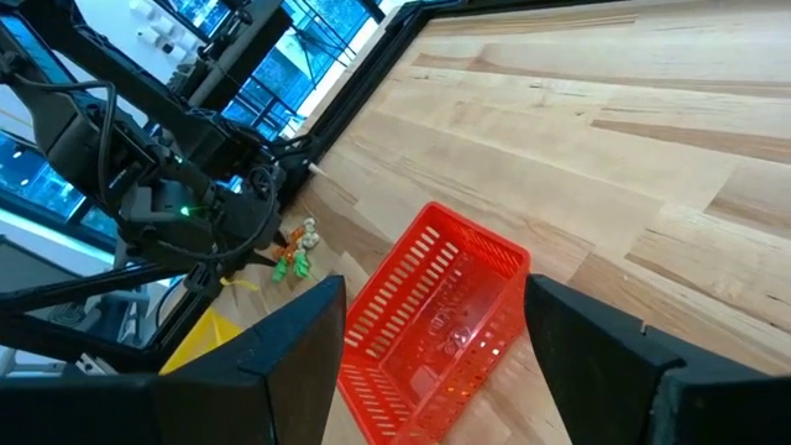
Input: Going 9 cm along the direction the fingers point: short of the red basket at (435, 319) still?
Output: yes
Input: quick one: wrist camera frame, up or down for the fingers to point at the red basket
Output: down
